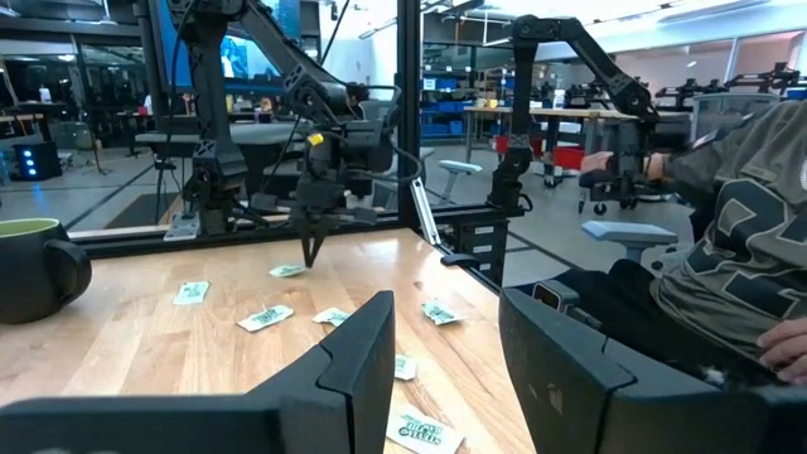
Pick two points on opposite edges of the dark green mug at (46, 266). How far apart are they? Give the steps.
Physical size ≈ 11.5 cm
Opposite edges: (46, 218), (46, 315)
Apparent size = 315 − 218 = 97 px
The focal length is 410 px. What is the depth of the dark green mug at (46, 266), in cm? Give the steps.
Depth = focal length × physical size ÷ apparent size = 410 × 11.5 ÷ 97 = 48.6 cm
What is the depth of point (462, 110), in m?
5.185
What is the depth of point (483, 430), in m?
0.323
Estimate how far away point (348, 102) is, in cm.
61.3
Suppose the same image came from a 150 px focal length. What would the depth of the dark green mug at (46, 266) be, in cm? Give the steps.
Depth = focal length × physical size ÷ apparent size = 150 × 11.5 ÷ 97 = 17.8 cm
